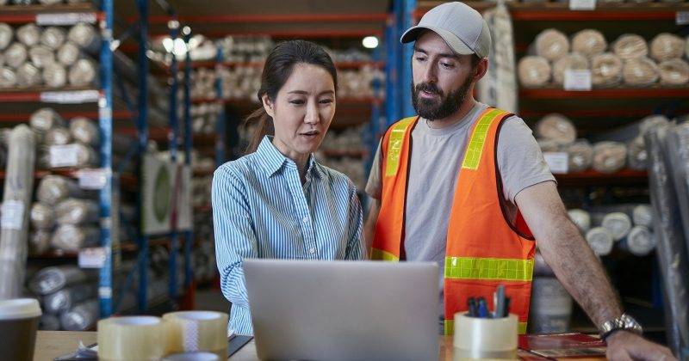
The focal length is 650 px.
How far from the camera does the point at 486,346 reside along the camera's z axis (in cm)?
106

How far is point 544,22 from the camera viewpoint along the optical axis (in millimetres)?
4430

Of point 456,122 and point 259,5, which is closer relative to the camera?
point 456,122

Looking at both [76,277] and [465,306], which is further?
[76,277]

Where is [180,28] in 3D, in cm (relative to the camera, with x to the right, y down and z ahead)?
(-182, -168, 716)

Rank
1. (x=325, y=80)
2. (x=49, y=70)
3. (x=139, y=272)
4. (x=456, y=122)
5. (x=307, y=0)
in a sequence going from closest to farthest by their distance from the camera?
(x=325, y=80), (x=456, y=122), (x=49, y=70), (x=139, y=272), (x=307, y=0)

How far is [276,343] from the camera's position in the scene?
1207mm

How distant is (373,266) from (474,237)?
1.00 metres

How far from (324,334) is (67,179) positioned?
4108 millimetres

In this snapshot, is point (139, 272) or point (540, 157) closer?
point (540, 157)

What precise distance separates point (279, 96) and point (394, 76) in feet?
16.6

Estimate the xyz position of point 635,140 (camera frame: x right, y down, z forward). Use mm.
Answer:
(1904, -262, 4242)

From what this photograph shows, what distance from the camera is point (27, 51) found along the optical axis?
186 inches

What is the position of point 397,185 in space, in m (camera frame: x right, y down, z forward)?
(0.19, 0.02, 2.26)

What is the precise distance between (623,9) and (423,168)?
9.15 feet

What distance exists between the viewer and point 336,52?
27.6 feet

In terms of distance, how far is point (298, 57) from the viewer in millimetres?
1896

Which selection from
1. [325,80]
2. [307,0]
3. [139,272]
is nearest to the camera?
[325,80]

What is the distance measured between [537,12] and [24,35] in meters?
3.65

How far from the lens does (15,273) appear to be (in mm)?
4219

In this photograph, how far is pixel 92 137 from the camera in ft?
15.3

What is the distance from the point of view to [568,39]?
14.5 feet

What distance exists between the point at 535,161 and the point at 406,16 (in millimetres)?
2579
